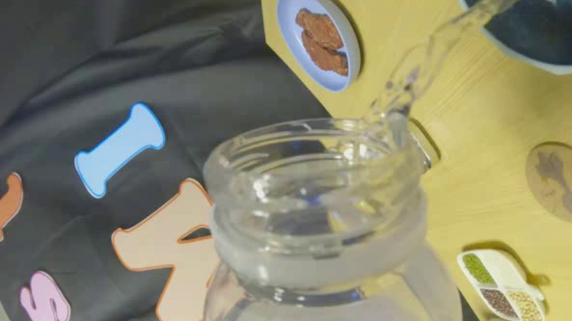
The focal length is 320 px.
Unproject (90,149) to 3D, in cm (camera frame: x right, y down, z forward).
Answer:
(-55.1, -6.9, 76.7)

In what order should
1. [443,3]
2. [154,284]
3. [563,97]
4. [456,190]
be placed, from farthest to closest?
[154,284]
[456,190]
[443,3]
[563,97]

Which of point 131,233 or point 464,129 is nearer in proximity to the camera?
point 464,129

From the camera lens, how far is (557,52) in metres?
0.081

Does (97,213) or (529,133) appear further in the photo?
(97,213)

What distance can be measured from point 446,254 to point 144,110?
0.796m

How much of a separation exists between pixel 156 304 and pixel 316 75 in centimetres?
66.2

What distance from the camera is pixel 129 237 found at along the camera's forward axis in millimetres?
689

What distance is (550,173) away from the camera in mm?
201

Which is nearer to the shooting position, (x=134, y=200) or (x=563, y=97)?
(x=563, y=97)

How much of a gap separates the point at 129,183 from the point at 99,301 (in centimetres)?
36.2

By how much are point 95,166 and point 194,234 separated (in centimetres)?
37.2

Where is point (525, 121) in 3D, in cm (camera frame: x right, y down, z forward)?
(19.2, -4.9, 20.8)

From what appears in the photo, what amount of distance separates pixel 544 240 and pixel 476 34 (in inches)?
9.56

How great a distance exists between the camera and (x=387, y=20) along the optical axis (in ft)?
0.974

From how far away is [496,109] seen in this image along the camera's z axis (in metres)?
0.235

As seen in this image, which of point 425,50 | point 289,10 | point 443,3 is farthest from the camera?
point 289,10

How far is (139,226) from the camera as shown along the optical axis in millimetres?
694

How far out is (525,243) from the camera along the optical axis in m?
0.266

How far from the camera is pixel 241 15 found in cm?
79.8

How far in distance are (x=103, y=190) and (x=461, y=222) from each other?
0.806m

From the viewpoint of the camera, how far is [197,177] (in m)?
0.717

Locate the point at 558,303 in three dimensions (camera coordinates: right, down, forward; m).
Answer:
(0.316, 0.175, 0.228)
